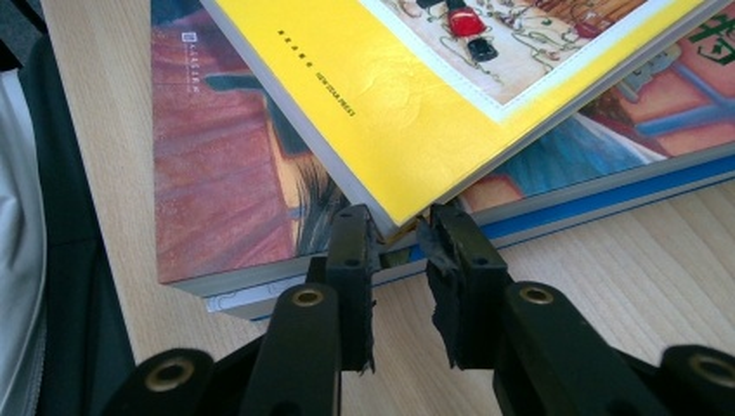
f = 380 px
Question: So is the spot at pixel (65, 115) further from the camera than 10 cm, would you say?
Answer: Yes.

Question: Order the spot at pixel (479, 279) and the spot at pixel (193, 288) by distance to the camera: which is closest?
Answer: That's the spot at pixel (479, 279).

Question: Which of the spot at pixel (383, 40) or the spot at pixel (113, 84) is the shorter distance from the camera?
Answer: I'd say the spot at pixel (383, 40).

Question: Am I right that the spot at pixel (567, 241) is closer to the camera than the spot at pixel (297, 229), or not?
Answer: No.

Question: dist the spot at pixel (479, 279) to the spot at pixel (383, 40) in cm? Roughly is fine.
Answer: Estimated: 7 cm.

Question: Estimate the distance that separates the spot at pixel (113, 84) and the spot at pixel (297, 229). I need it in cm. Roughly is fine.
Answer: Around 16 cm.

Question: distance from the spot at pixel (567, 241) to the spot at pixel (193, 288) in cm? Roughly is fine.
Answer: Estimated: 15 cm.

